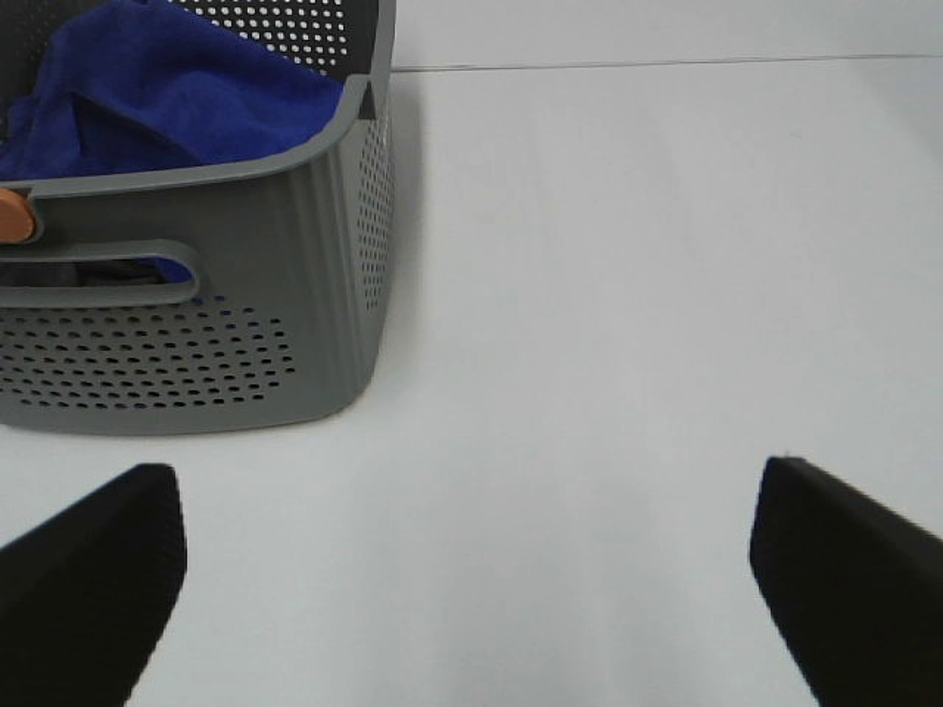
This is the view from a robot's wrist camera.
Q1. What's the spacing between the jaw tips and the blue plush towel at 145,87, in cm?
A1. 44.9 centimeters.

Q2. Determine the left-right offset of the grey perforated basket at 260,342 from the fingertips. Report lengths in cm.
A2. Left by 9.7 centimeters.

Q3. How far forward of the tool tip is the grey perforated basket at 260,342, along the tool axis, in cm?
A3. 22.2 centimeters.

